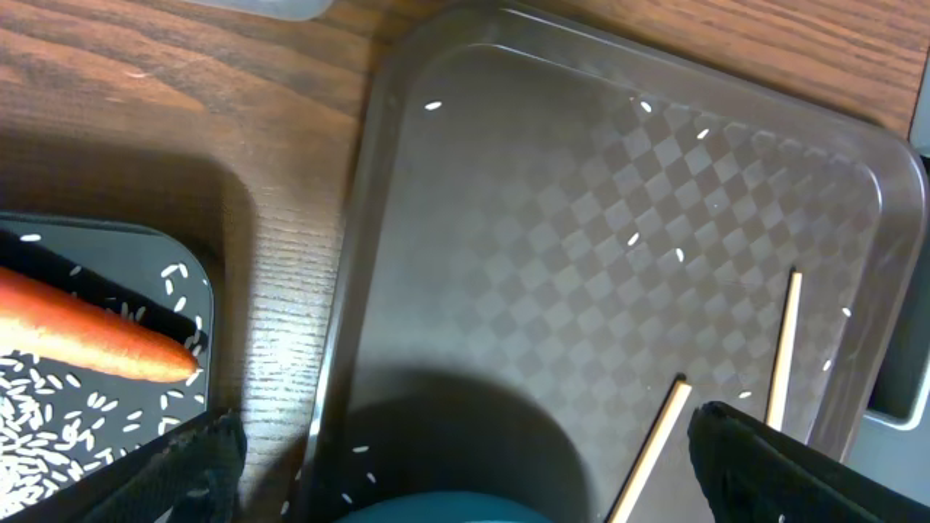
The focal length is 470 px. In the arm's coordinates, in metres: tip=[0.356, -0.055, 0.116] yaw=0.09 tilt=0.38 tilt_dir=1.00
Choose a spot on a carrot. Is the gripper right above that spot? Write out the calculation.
Carrot: pixel (87, 333)
Where the gripper would land: (401, 294)
Error right in the image ≈ -0.117 m
Error up in the image ≈ -0.006 m
Image right, in the arm's axes = (cos(yaw), sin(yaw)) = (cos(0.09), sin(0.09)) = (0.996, 0.090)
Image up, in the arm's axes = (-sin(yaw), cos(yaw)) = (-0.090, 0.996)
Move = error right × image right + error up × image up = -0.117 × (0.996, 0.090) + (-0.006) × (-0.090, 0.996) = (-0.116, -0.017) m
Target = tip + move = (0.356, -0.055) + (-0.116, -0.017) = (0.240, -0.072) m
Length of the move = √((-0.116)² + (-0.017)²) = 0.117 m
Lined up (within 0.02 m)? 0.117 ≥ 0.02, so no
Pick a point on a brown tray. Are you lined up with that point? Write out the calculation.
Brown tray: pixel (583, 218)
Where the gripper would land: (401, 294)
Error right in the image ≈ 0.086 m
Error up in the image ≈ 0.033 m
Image right, in the arm's axes = (cos(yaw), sin(yaw)) = (cos(0.09), sin(0.09)) = (0.996, 0.090)
Image up, in the arm's axes = (-sin(yaw), cos(yaw)) = (-0.090, 0.996)
Move = error right × image right + error up × image up = 0.086 × (0.996, 0.090) + 0.033 × (-0.090, 0.996) = (0.083, 0.041) m
Target = tip + move = (0.356, -0.055) + (0.083, 0.041) = (0.439, -0.014) m
Length of the move = √(0.083² + 0.041²) = 0.093 m
Lined up (within 0.02 m)? 0.093 ≥ 0.02, so no
